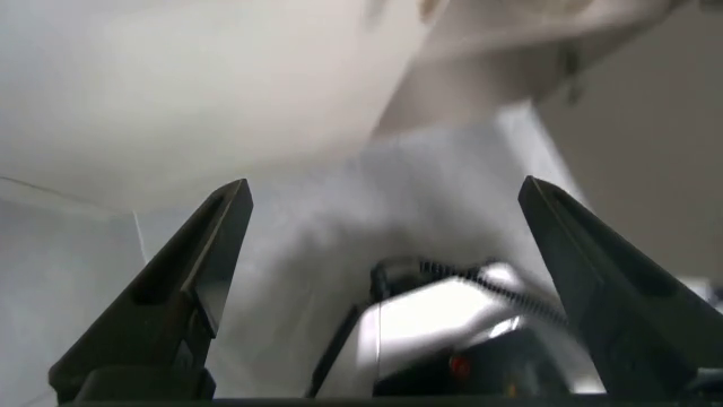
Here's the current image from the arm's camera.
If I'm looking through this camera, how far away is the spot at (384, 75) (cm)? From the lens, the spot at (384, 75) is about 38.8 centimeters away.
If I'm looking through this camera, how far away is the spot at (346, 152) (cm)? From the lens, the spot at (346, 152) is about 65.3 centimeters away.
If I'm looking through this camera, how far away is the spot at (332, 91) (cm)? From the lens, the spot at (332, 91) is about 38.4 centimeters away.
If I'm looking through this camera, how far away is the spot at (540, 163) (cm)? From the lens, the spot at (540, 163) is about 88.1 centimeters away.
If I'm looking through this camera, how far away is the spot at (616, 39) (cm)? From the lens, the spot at (616, 39) is about 53.1 centimeters away.
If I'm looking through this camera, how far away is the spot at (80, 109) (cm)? From the lens, the spot at (80, 109) is about 27.3 centimeters away.
